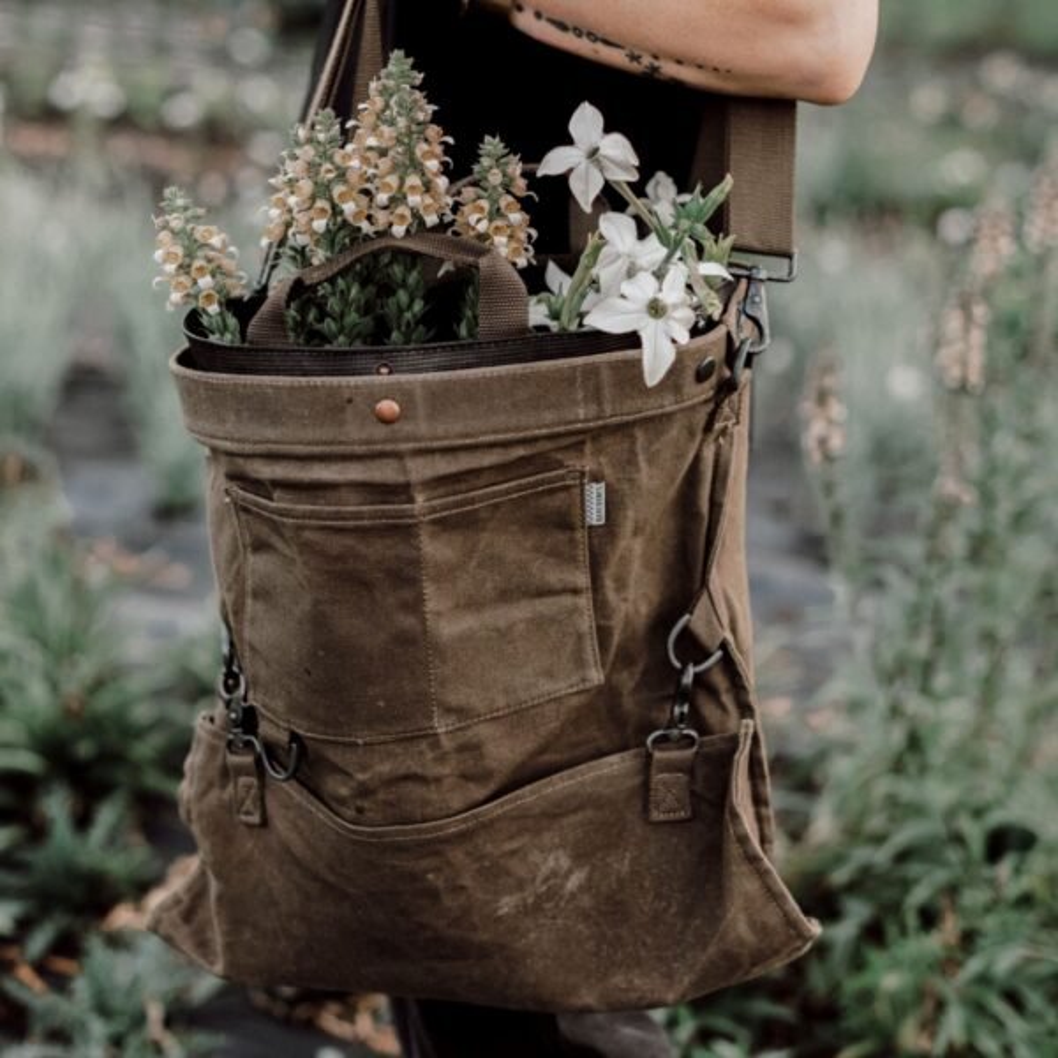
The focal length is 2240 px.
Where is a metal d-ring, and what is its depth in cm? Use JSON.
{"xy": [265, 757], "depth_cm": 139.7}
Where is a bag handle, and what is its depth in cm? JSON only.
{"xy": [427, 245], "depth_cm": 127.3}
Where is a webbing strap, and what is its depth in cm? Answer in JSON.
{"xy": [752, 168], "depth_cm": 135.6}
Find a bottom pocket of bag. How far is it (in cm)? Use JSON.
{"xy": [492, 893], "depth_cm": 136.4}
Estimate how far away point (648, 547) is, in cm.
135.0
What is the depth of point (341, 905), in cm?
138.1
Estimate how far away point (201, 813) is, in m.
1.458
